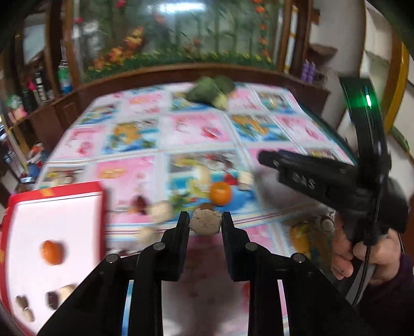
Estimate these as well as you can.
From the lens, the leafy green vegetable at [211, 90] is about 379 mm away.
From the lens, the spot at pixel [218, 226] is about 112 mm away.
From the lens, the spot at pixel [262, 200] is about 217 mm away.
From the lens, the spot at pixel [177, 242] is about 80 mm away.
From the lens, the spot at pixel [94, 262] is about 137 mm away.
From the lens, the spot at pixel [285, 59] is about 1013 mm away.
